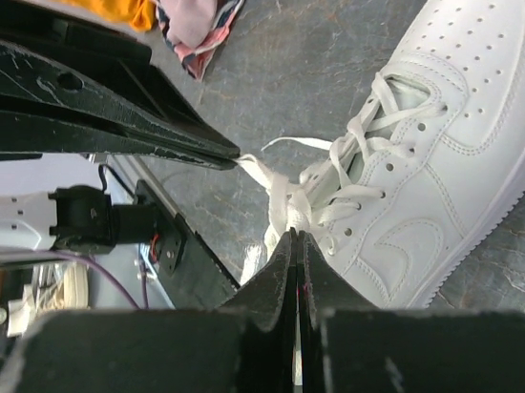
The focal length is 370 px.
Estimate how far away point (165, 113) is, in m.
0.19
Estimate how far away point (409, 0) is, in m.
0.28
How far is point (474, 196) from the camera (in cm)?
19.5
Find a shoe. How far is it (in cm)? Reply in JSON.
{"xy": [454, 130], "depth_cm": 18.7}
